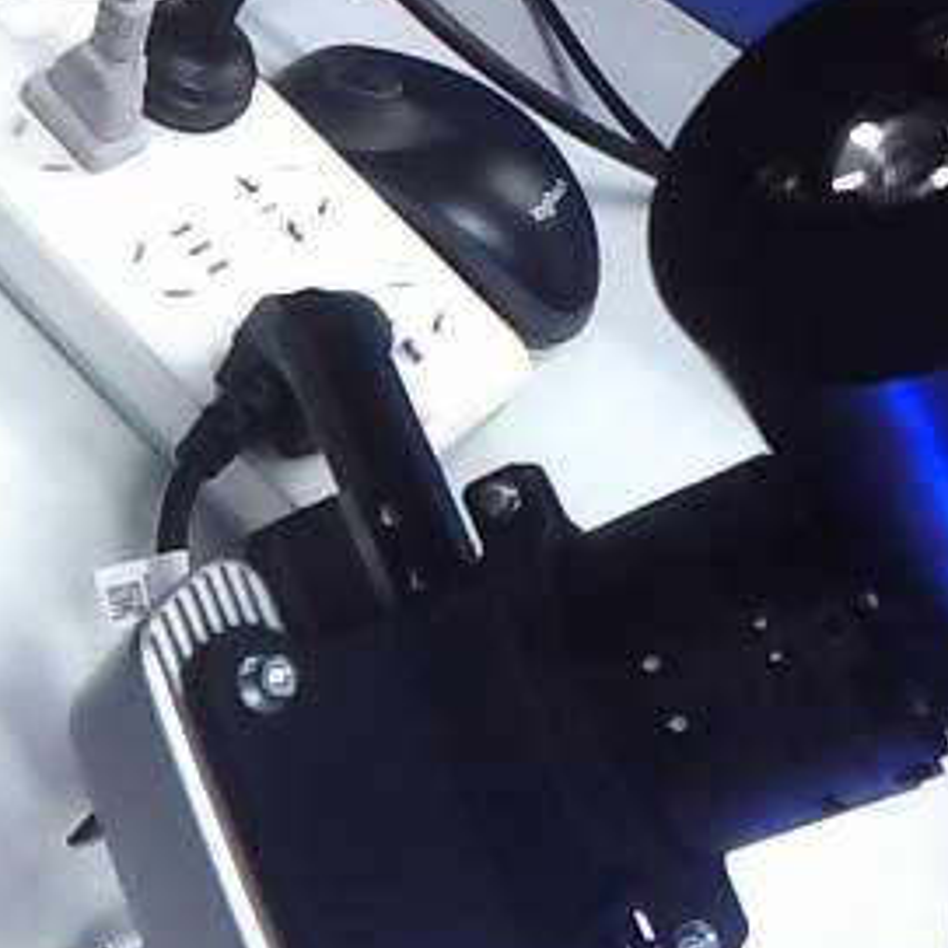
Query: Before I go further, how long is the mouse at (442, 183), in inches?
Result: 4 inches
